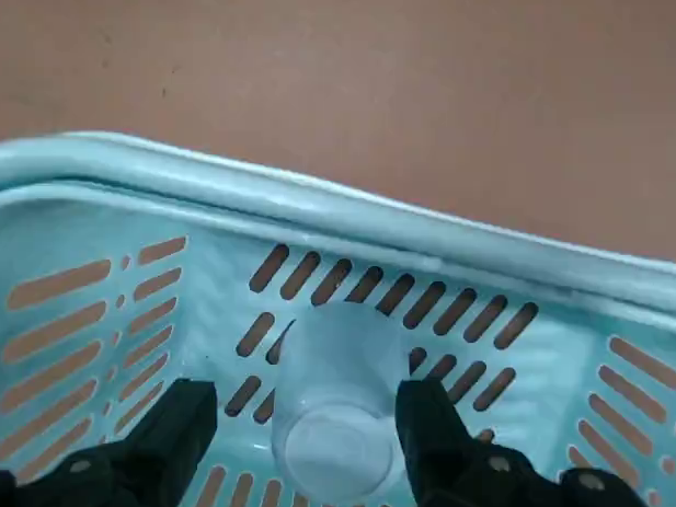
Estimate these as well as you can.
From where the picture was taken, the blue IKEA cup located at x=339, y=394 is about 162 millimeters away.
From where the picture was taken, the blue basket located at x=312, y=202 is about 86 millimeters away.
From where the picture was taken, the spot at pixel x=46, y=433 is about 148 millimeters away.
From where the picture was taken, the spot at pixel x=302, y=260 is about 242 millimeters away.
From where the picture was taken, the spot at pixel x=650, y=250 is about 236 millimeters away.
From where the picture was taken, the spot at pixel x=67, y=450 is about 163 millimeters away.
